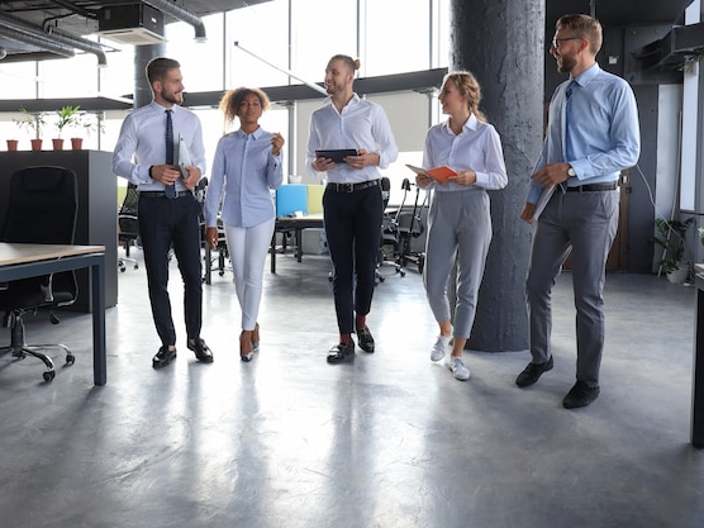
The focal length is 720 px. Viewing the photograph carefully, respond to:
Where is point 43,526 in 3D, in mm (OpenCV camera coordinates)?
(-905, 769, 2117)

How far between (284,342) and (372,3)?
8.52 m

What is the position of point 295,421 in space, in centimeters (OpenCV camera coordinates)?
(-24, 68, 311)

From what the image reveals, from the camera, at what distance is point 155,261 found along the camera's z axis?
398 centimetres

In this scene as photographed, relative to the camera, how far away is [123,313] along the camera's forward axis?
5993 mm

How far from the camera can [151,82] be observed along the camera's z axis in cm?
396

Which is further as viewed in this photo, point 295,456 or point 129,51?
point 129,51

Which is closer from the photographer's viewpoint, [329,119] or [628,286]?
[329,119]

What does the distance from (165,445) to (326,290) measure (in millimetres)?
4668

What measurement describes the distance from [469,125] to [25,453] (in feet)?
8.62

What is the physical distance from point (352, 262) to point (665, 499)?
226 centimetres

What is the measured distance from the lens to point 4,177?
6127 millimetres

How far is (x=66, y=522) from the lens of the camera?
2.14 meters

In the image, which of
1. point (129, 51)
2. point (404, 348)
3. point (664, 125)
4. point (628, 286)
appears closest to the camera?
point (404, 348)

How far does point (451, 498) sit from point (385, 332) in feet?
9.54

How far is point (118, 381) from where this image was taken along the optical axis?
3.77 metres

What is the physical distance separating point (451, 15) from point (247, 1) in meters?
7.30

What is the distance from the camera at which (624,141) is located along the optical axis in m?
3.18

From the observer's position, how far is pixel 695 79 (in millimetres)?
8854

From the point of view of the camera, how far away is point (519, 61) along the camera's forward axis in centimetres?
443

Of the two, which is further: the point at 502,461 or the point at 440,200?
the point at 440,200

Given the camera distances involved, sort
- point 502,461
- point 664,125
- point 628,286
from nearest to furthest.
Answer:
point 502,461 → point 628,286 → point 664,125

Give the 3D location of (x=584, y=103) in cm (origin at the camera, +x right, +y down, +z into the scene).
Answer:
(106, -74, 327)
